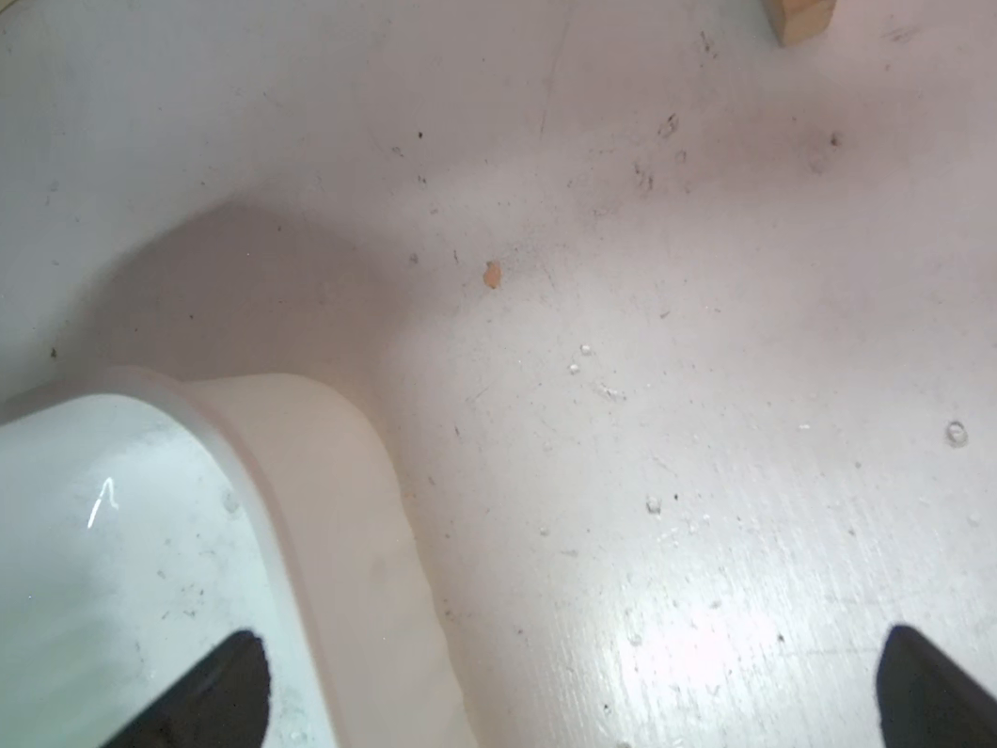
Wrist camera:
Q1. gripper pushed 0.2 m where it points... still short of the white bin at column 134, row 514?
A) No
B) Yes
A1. A

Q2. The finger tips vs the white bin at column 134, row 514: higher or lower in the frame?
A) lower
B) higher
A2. A

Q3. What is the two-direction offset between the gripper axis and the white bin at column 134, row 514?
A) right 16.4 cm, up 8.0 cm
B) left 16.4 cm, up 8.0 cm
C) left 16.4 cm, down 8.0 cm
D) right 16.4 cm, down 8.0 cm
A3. C

